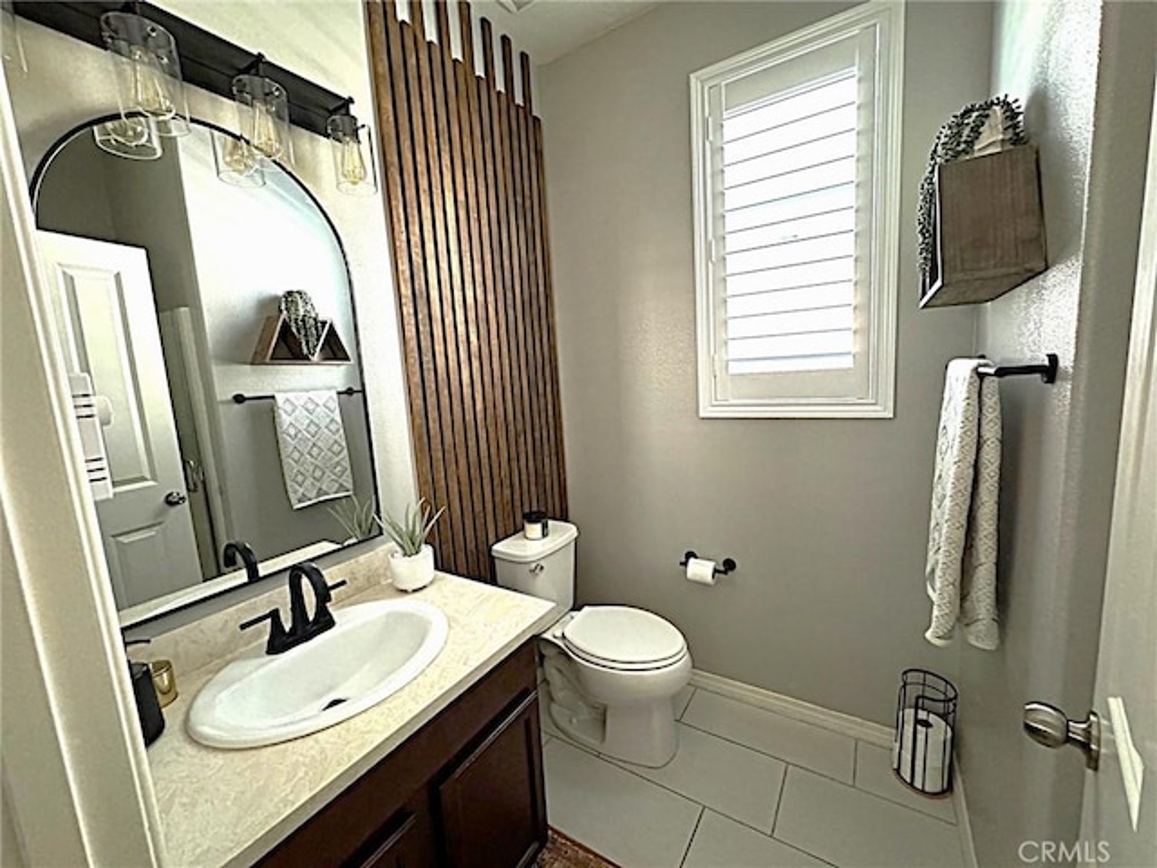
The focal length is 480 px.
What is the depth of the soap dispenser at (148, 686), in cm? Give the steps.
Endpoints: (135, 639), (156, 741)
Physical span ~ 18.6 cm
Span in the image = sqrt((156 - 135)**2 + (741 - 639)**2) = 104 px
Distance from the camera = focal length * physical span / span in the image = 480 * 18.6 / 104 = 85.8 cm
